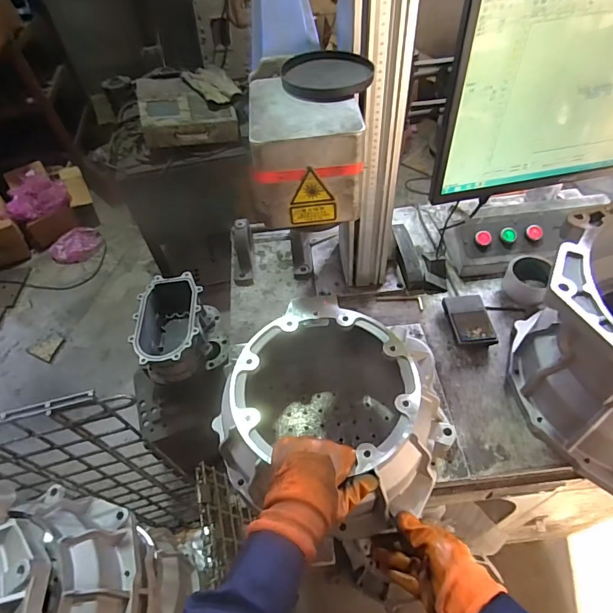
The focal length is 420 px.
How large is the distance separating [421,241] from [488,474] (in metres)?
0.483

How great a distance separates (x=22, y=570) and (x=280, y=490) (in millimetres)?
316

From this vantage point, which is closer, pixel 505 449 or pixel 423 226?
pixel 505 449

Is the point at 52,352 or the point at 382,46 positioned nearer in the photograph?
the point at 382,46

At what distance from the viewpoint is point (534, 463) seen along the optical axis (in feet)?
1.986

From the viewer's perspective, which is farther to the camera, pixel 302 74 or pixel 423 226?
pixel 423 226

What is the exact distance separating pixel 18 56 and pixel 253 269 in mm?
1972

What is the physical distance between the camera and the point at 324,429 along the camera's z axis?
2.128 feet

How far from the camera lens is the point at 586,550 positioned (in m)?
1.309

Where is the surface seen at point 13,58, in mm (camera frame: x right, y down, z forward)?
(-1366, -1158, 1967)

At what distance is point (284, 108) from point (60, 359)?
1673mm

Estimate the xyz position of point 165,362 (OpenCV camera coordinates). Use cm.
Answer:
(-34.7, 13.6, 103.3)

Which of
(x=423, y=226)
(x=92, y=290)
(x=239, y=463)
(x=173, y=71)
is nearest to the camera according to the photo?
(x=239, y=463)

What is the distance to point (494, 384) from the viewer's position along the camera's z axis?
0.684 metres

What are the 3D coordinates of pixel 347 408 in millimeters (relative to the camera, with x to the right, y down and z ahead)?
(65, 162, 668)

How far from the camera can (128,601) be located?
0.587 meters

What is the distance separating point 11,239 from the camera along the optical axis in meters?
1.963

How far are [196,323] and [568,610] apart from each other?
129.1cm

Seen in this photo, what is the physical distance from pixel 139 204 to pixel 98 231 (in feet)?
2.545

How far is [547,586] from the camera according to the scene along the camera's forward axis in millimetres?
1185

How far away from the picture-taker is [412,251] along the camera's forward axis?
0.826 meters

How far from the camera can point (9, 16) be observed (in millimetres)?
1918

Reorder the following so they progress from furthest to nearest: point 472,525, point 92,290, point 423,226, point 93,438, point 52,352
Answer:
point 92,290, point 52,352, point 472,525, point 423,226, point 93,438
